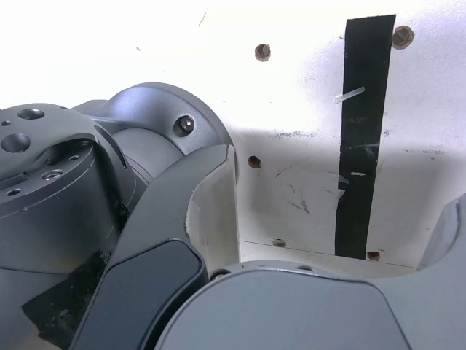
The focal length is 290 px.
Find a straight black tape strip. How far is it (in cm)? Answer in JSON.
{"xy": [368, 36], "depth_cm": 13.1}
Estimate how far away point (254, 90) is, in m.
0.162
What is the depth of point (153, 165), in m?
0.151
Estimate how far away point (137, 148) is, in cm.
15.4
